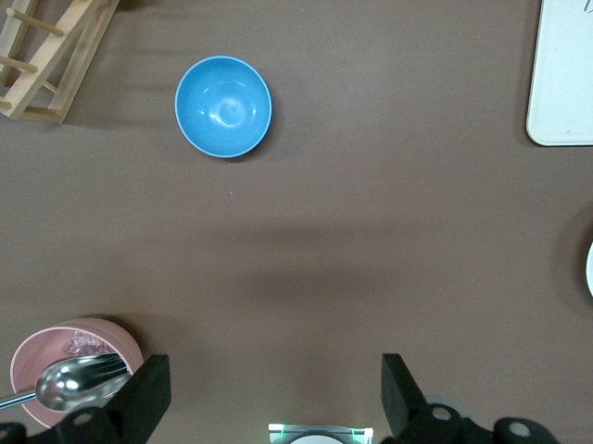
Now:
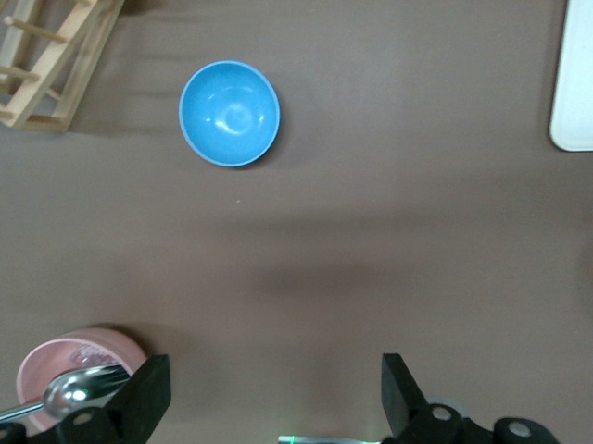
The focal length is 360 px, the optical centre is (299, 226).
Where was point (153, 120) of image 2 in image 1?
[148, 113]
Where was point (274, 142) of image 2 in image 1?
[266, 135]
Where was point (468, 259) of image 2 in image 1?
[451, 249]
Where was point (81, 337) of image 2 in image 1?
[75, 325]
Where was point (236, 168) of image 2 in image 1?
[229, 160]
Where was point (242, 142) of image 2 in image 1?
[235, 135]
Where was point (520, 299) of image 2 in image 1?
[500, 287]
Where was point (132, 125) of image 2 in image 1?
[128, 118]
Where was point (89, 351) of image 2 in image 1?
[82, 342]
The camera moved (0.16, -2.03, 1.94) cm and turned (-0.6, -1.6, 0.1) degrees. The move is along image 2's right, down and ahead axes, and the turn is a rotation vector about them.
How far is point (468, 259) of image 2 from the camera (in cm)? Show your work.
In image 1: (451, 249)
Lens distortion: small
Without the rotation = (451, 249) rotated by (0.6, 1.6, -0.1) degrees = (463, 245)
Parallax in y = 245 - 259 = -14 px
Pixels from centre = 245 - 226 = 19 px
Depth = (focal length * move down - pixels from centre * move ahead) / parallax = (360 * (-2.03) - 19 * 1.94) / (-14) = (-730.8 - 36.86) / (-14) = -767.66 / (-14) = 54.8 cm
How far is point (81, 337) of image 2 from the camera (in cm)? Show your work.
In image 1: (75, 325)
Lens distortion: small
Without the rotation = (75, 325) rotated by (0.6, 1.6, -0.1) degrees = (89, 320)
Parallax in y = 320 - 337 = -17 px
Pixels from centre = 320 - 226 = 94 px
Depth = (focal length * move down - pixels from centre * move ahead) / parallax = (360 * (-2.03) - 94 * 1.94) / (-17) = (-730.8 - 182.36) / (-17) = -913.16 / (-17) = 53.7 cm
